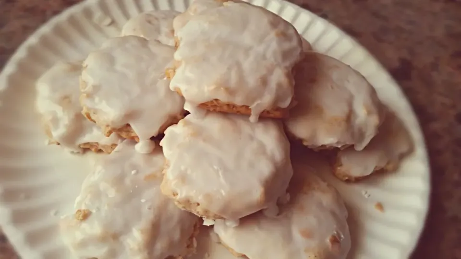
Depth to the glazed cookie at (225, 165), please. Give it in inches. 13.3 inches
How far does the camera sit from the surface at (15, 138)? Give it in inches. 15.1 inches
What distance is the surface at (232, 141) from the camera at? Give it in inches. 13.6 inches
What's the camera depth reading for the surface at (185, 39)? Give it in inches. 14.1 inches
